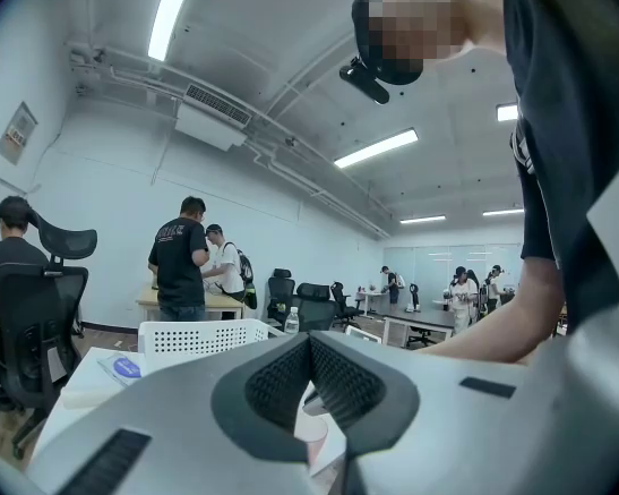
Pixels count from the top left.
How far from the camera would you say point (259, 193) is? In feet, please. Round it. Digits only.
10
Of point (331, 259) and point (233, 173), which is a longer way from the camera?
point (331, 259)
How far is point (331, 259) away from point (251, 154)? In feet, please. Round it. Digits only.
10
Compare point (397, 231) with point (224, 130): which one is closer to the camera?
point (224, 130)
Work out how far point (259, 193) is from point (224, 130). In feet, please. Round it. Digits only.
4
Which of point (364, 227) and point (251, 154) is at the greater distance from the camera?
point (364, 227)
